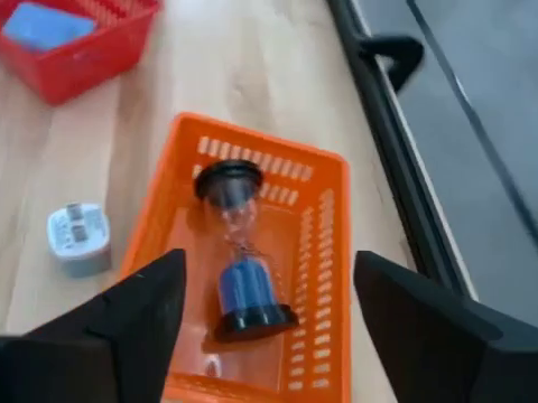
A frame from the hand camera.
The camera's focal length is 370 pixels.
- If the two vertical halves of the frame changed places, would the blue block at x=40, y=27 be found to the right of the centre line?
A. yes
B. no
- A. yes
- Nudging the blue block at x=40, y=27 so it sits further from the image's vertical centre line means moving it which way, left or right?
A. left
B. right
- A. left
